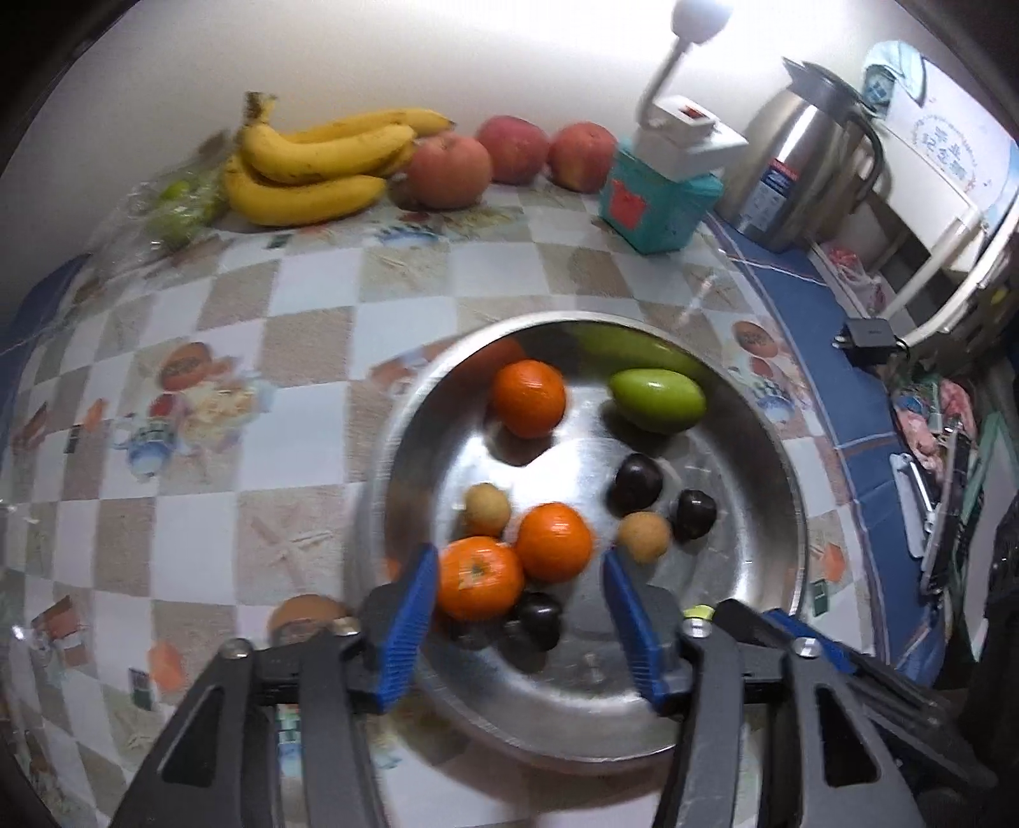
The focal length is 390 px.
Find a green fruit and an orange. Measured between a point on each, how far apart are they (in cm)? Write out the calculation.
Green fruit: pixel (660, 400), depth: about 20.1 cm
Orange: pixel (528, 389), depth: about 18.8 cm
Difference across the image: about 7.2 cm
Depth difference = 20.1 - 18.8 = 1.3 cm
Distance = sqrt(difference across the image^2 + depth difference^2) = sqrt(7.2^2 + 1.3^2) = 7.3 cm
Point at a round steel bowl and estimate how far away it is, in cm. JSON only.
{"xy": [564, 708], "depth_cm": 15.8}
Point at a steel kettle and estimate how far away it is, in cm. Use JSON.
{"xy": [794, 179], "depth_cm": 28.2}
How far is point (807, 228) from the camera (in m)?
0.423
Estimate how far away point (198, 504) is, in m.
0.167
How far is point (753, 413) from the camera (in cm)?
20.9
